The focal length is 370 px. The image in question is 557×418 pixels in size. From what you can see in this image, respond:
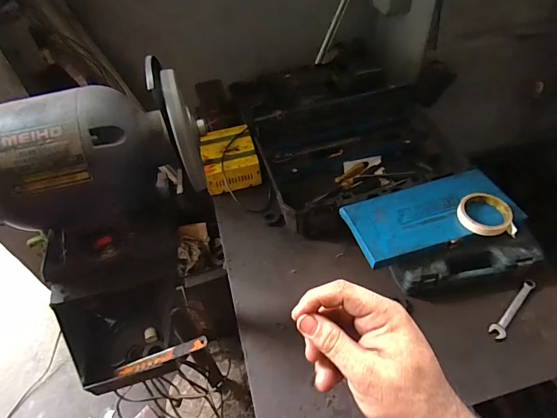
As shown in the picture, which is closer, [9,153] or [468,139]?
[9,153]

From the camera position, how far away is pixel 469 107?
1.180 meters

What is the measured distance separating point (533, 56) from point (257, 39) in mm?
864

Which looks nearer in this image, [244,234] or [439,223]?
[439,223]

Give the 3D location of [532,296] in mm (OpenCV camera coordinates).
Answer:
(474, 163, 683)

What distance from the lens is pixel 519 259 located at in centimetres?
68.4

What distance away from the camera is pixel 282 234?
2.629ft

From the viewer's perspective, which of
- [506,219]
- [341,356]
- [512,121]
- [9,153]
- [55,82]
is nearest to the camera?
[341,356]

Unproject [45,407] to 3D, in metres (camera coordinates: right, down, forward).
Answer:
(-0.988, 0.842, 1.549)

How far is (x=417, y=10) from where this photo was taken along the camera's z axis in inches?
38.54

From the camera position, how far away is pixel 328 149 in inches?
37.40

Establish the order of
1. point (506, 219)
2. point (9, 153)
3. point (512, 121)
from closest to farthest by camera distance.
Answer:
point (9, 153) < point (506, 219) < point (512, 121)

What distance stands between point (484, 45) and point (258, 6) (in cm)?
71.5

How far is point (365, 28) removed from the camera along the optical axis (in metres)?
1.092

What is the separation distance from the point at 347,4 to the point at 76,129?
975 millimetres

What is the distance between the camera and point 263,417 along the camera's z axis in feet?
1.937

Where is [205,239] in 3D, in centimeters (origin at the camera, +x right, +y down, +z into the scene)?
(-26.5, 10.9, 132.1)

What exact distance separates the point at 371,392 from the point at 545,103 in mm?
1340

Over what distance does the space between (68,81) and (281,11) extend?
0.712m

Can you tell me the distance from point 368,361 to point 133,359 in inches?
13.13

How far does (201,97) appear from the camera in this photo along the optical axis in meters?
1.101

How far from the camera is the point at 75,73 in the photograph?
1053mm

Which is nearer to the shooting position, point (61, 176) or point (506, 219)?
point (61, 176)
